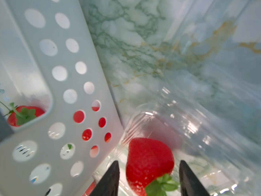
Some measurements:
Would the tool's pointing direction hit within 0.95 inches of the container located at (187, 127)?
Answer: no
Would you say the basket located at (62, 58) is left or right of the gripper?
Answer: left
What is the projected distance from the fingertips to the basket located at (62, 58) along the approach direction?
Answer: 0.6 inches
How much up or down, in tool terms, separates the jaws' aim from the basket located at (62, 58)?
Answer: 2.9 inches up
